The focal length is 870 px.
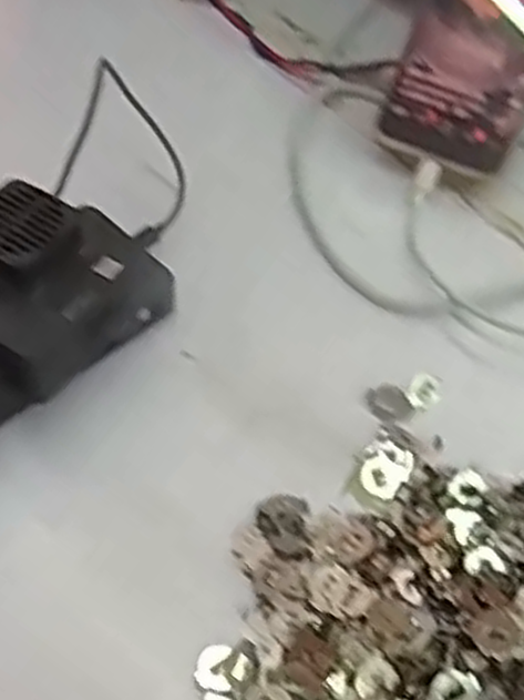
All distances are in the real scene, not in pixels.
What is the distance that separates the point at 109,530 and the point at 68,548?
1.8cm

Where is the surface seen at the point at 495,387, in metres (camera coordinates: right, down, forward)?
(0.111, 0.019, 0.422)

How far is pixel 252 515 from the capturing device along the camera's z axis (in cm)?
37.0

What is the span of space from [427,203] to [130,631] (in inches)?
11.38

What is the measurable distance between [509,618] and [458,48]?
30.8cm

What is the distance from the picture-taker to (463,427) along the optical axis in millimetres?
407

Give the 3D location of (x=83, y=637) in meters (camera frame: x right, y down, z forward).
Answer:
(-0.071, 0.113, 0.333)

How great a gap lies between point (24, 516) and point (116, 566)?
0.045 metres

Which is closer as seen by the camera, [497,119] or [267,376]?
[267,376]

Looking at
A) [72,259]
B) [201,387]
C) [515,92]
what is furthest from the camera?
[515,92]

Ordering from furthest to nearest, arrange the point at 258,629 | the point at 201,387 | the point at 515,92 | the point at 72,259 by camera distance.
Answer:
the point at 515,92, the point at 201,387, the point at 72,259, the point at 258,629

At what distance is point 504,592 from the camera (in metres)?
0.342

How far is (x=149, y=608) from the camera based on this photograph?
34.1 cm

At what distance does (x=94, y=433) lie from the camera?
0.384 metres

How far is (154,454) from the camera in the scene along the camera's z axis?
0.381 metres

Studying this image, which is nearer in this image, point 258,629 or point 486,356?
point 258,629

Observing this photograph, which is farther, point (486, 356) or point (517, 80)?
point (517, 80)

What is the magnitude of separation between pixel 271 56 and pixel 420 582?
362 millimetres

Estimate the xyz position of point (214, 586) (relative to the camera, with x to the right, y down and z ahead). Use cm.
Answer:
(-1.9, 9.6, 34.7)

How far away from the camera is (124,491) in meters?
0.369

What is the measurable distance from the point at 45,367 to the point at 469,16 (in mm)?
299

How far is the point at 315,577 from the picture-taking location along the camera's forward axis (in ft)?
1.147

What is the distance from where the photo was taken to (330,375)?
42.1 centimetres
